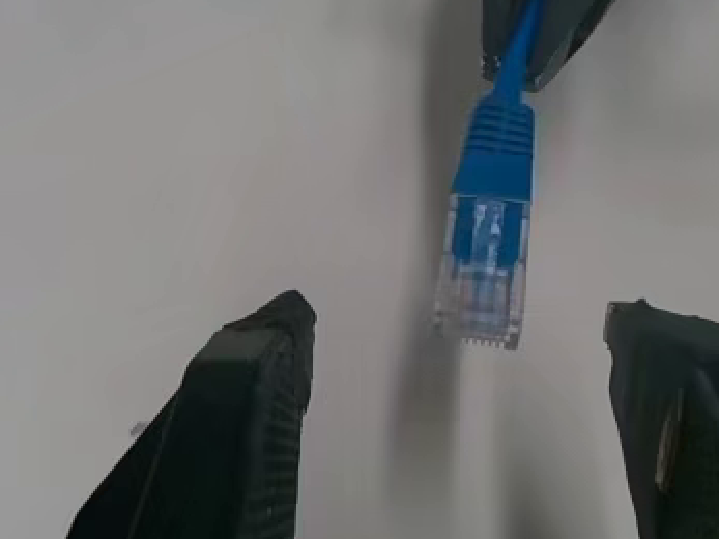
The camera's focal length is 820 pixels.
I want to know how far the surface at (183, 409) is from the camera. Answer in a sentence.
Answer:
From where the picture was taken, the surface at (183, 409) is about 7.5 centimeters away.
How far from the camera would you say the surface at (614, 187) is? Answer in a sentence.
Answer:
Relative to the camera, the surface at (614, 187) sits at a depth of 18.2 centimeters.
Q: distance between the surface at (388, 218) and the surface at (371, 324)? Answer in a sentence.
Answer:
The 3D distance between the surface at (388, 218) and the surface at (371, 324) comes to 2.9 centimeters.
Camera distance of the surface at (371, 326)? Answer in a sentence.
Answer:
From the viewpoint of this photo, the surface at (371, 326) is 16.3 centimeters away.
